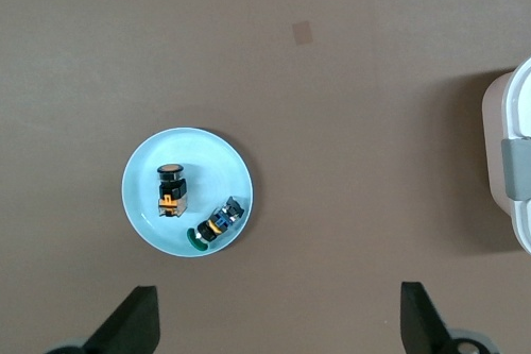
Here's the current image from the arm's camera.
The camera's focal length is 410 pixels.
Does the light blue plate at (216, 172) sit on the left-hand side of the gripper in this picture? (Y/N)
Y
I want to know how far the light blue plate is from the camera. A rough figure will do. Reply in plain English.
About 23 in from the camera.
